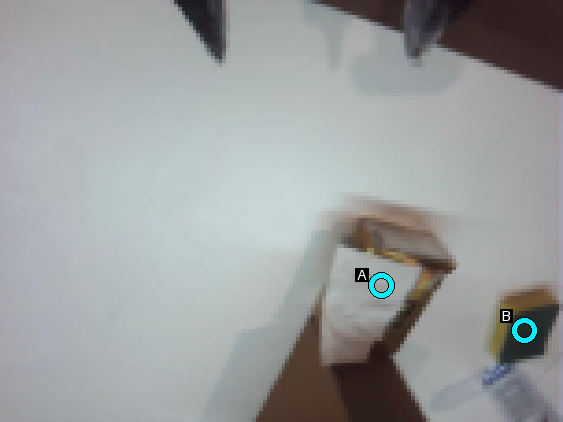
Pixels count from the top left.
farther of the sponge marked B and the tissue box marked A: The sponge.
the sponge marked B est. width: 3.1 inches.
